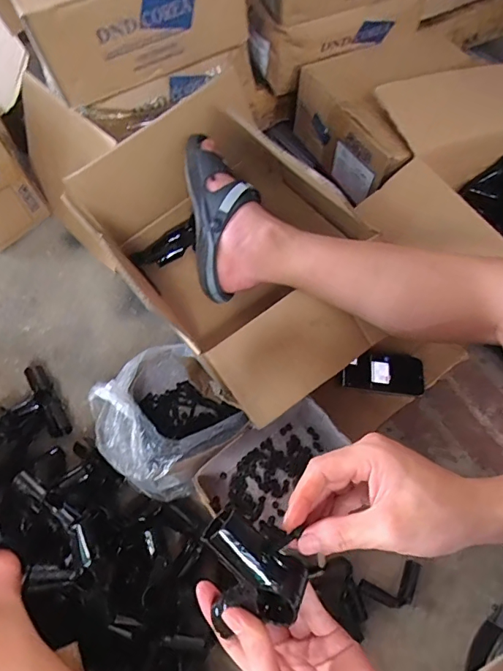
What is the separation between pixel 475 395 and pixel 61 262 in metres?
0.833

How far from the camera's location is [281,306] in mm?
618

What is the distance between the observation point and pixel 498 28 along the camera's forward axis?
1.076 metres

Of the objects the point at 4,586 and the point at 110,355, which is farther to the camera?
the point at 110,355

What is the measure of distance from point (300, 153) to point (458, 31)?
54.5 centimetres

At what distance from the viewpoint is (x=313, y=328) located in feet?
2.087

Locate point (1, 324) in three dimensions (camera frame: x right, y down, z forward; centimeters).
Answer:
(-47.8, -2.0, 85.9)

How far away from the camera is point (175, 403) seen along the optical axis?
765 millimetres

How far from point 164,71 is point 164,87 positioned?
0.024 metres

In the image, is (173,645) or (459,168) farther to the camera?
(459,168)

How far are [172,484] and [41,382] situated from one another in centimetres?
31.7

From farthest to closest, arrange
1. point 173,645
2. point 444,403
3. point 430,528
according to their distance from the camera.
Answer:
point 444,403
point 173,645
point 430,528

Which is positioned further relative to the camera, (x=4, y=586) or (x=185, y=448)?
(x=185, y=448)

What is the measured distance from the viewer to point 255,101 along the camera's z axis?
94.6cm

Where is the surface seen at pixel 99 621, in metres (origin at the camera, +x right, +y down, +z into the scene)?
(-0.180, 0.340, 0.533)

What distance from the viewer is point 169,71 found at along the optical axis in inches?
29.80

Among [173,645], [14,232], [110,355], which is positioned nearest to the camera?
[173,645]

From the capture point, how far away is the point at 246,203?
633 millimetres

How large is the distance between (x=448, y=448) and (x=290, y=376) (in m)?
0.305

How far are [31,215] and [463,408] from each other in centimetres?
90.7

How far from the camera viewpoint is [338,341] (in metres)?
0.650

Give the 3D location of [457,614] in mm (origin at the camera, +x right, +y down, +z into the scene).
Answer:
(277, 376, 605)

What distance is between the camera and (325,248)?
0.579m
